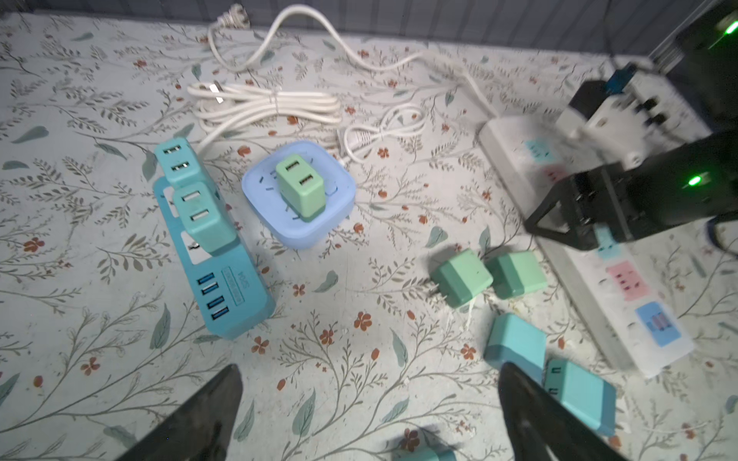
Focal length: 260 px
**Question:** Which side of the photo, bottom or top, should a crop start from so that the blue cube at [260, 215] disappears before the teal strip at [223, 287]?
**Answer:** top

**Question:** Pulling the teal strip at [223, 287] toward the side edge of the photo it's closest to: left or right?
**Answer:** left

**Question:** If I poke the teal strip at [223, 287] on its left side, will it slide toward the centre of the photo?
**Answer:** yes

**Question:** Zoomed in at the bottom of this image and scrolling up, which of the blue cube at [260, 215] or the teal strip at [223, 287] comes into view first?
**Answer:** the teal strip

